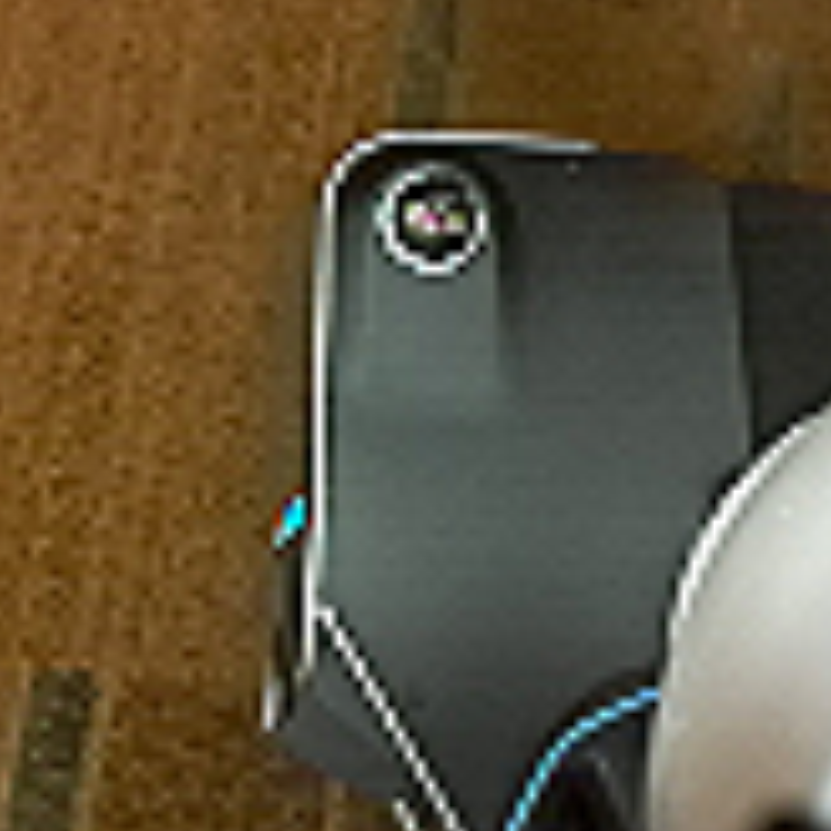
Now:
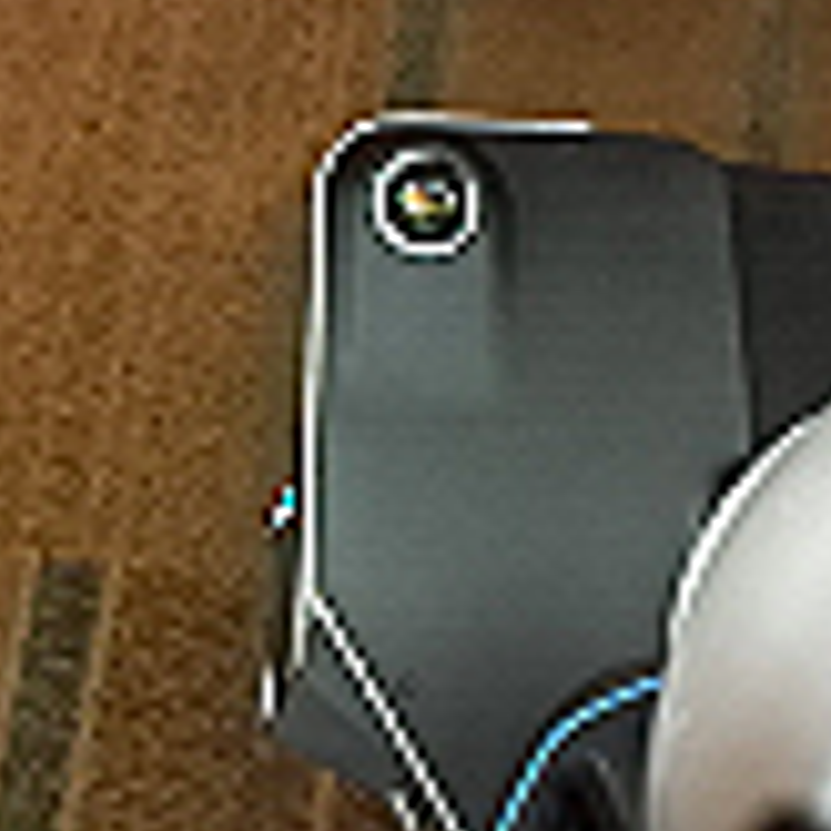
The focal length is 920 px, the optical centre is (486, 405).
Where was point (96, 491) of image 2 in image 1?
[91, 600]
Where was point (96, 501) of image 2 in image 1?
[91, 611]
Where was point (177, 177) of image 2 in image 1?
[176, 275]
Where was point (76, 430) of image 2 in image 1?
[70, 539]
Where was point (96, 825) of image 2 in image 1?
out of view
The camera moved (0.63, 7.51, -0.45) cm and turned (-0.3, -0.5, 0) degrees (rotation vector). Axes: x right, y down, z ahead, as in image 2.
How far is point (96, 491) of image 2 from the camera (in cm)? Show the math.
In image 1: (91, 600)
Lens distortion: small
Without the rotation = (91, 600) rotated by (0.3, 0.5, 0) degrees = (101, 594)
Shift in y = 594 − 491 = 103 px
Pixels from centre = 594 − 405 = 189 px
Depth = (focal length × move down − pixels from centre × move ahead) ÷ shift = (920 × 7.51 − 189 × (-0.45)) ÷ 103 = (6909.2 − (-85.05)) ÷ 103 = 6994.25 ÷ 103 = 67.9 cm
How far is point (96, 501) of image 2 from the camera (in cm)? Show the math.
In image 1: (91, 611)
Lens distortion: small
Without the rotation = (91, 611) rotated by (0.3, 0.5, 0) degrees = (101, 605)
Shift in y = 605 − 501 = 104 px
Pixels from centre = 605 − 405 = 200 px
Depth = (focal length × move down − pixels from centre × move ahead) ÷ shift = (920 × 7.51 − 200 × (-0.45)) ÷ 104 = (6909.2 − (-90)) ÷ 104 = 6999.2 ÷ 104 = 67.3 cm
